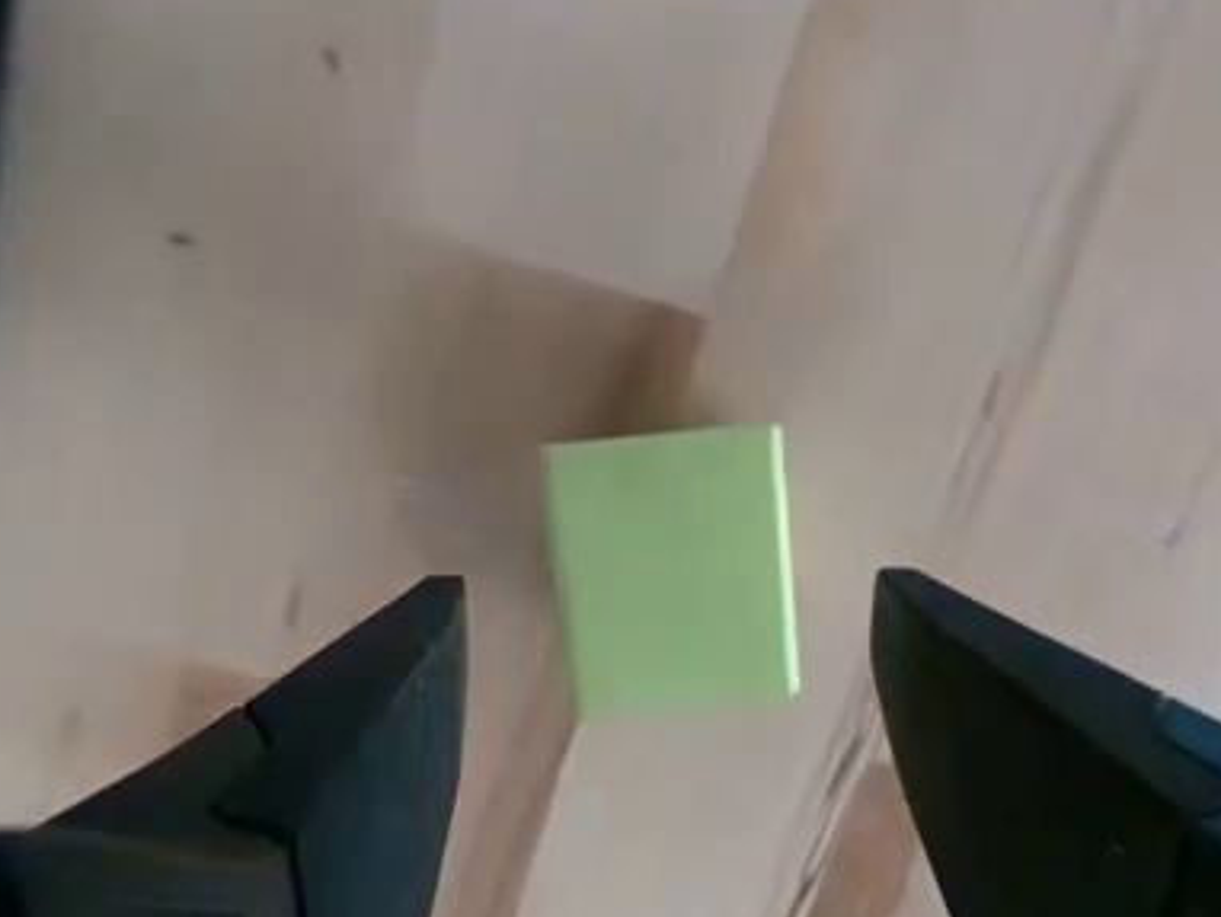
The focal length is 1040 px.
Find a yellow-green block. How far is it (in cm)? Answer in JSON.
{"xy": [666, 500], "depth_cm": 12.7}
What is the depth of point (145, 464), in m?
0.14
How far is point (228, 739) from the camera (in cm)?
7.0
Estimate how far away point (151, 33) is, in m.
0.13
